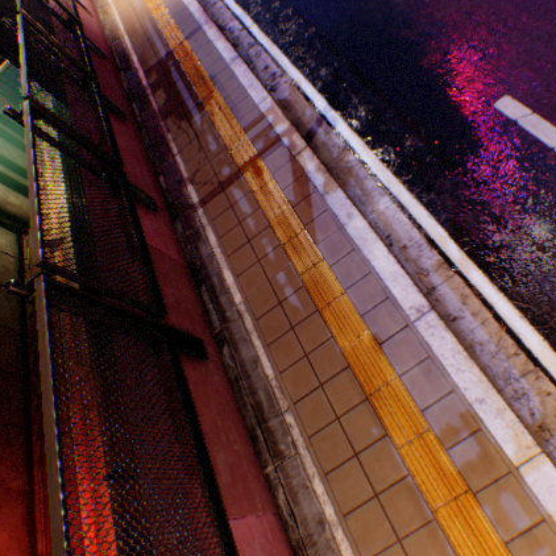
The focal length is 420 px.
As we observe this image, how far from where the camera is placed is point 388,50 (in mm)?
5641

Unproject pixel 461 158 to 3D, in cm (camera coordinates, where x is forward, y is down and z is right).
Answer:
(442, -131, 203)

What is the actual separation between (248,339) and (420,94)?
3652 millimetres

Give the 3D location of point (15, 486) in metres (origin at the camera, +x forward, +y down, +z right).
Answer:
(13.57, 6.18, -7.69)

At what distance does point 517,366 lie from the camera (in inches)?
133

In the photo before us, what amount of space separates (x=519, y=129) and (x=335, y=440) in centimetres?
368

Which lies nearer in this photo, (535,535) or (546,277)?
(535,535)

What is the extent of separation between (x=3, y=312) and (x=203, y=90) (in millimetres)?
14291

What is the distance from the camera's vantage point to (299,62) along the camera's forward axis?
6.51m

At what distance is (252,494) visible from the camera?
11.7 ft

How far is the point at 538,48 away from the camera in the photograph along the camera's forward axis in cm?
446

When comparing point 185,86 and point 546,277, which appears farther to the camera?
point 185,86

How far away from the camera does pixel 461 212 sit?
4180 millimetres

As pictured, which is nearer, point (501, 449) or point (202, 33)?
point (501, 449)

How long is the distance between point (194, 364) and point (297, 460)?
1297 millimetres

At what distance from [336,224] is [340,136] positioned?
1507mm

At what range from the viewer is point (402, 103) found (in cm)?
514

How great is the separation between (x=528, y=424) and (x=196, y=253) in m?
4.11

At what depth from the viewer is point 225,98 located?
6721 millimetres

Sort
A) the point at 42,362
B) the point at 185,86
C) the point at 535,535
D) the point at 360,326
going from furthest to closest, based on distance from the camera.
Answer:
the point at 185,86
the point at 360,326
the point at 535,535
the point at 42,362

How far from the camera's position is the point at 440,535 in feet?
10.1

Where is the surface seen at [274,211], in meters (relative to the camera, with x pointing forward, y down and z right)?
(5.22, -0.82, -0.02)

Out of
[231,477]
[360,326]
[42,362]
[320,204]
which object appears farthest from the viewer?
[320,204]
